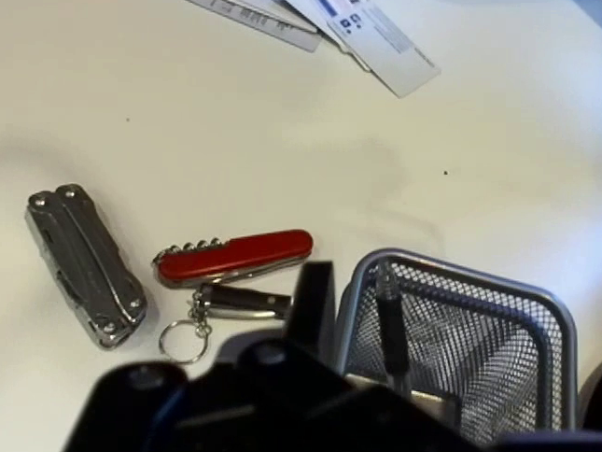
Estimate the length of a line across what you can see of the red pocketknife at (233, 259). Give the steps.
Real size ≈ 8.9 cm
Edge pixels: (155, 271), (311, 248)
Size in pixels = √((311 − 155)² + (271 − 248)²) = 158 px
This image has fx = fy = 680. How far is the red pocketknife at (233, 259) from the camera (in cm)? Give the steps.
Depth = focal length × real size / size in pixels = 680 × 8.9 / 158 = 38.3 cm
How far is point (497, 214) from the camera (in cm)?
47.5
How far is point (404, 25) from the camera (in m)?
0.54
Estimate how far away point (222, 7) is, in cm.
50.3
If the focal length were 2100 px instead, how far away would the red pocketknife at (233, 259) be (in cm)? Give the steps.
Depth = focal length × real size / size in pixels = 2100 × 8.9 / 158 = 118.3 cm
